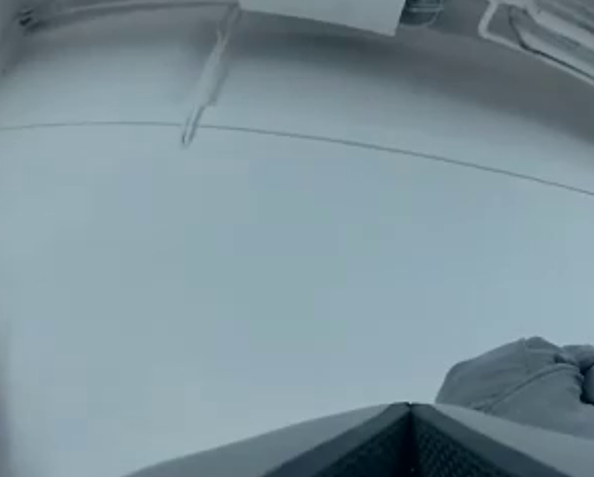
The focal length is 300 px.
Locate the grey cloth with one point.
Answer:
(524, 372)

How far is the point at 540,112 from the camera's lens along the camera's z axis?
61.74 inches

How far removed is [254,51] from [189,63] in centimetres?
37.3

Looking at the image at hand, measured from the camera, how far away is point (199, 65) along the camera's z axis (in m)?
1.661

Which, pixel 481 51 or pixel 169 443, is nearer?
pixel 169 443

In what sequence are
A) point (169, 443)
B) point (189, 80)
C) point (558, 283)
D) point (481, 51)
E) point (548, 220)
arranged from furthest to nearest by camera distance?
point (481, 51) → point (189, 80) → point (548, 220) → point (558, 283) → point (169, 443)

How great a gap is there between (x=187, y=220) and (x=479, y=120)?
5.231 ft

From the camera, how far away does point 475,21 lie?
1672 millimetres

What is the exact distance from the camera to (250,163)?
1.356 metres

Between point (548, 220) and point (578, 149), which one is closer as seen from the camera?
point (548, 220)

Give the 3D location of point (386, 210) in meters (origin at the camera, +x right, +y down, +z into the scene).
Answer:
(0.362, -0.122, 1.237)

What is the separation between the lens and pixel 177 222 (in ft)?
4.091

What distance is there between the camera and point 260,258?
3.824 ft

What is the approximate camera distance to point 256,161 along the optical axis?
1.360 metres

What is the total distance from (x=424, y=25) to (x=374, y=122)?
856mm

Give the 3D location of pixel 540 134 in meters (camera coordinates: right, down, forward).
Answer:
(1.471, -0.702, 1.467)

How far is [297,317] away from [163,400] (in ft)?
1.734

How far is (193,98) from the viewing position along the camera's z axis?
1.515 m
